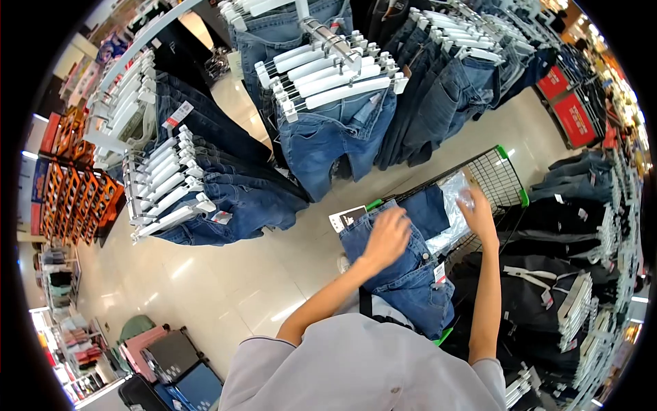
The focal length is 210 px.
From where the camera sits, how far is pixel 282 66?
1.306 feet

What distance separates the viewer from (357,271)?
46.3cm

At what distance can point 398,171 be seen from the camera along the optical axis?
1.618 m

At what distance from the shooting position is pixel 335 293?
0.442m

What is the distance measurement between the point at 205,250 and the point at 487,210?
207.1cm

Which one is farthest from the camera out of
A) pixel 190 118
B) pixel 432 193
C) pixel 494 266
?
pixel 432 193

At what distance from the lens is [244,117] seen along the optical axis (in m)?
1.603

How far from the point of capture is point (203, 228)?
60.9 centimetres

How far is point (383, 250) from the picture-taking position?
453 mm

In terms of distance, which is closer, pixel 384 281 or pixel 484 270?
pixel 484 270

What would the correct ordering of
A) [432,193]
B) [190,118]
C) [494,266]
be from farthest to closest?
[432,193], [190,118], [494,266]

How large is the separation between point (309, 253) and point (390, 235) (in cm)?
113.0

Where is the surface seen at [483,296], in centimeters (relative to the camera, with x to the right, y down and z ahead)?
(33.0, 17.5, 37.1)

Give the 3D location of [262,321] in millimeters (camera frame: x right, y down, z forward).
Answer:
(-624, 840, 1499)

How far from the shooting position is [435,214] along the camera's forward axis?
1.027 metres

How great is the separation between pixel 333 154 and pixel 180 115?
54.2 cm

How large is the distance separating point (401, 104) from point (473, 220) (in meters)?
0.641

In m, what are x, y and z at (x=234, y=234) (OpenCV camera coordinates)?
(-0.396, 0.060, 0.728)

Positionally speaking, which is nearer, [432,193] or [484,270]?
[484,270]

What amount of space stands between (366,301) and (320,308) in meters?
0.134

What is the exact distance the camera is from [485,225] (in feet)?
1.293

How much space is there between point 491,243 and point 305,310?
44.4cm

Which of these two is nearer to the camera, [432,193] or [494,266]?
[494,266]
